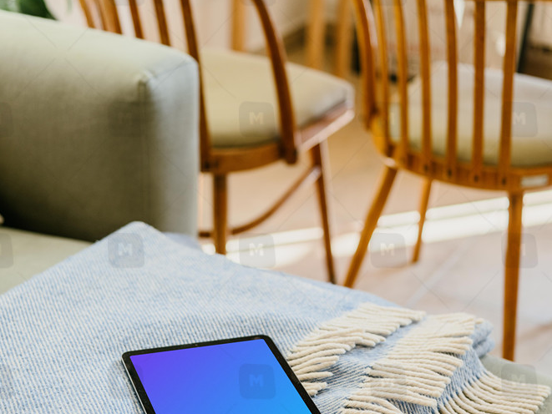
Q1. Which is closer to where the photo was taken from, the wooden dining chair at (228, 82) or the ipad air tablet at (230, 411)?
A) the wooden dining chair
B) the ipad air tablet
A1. B

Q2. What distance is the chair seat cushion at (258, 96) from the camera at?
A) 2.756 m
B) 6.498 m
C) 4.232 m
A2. A

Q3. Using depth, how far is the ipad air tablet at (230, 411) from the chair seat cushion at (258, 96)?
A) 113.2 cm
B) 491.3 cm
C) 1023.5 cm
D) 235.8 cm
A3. A

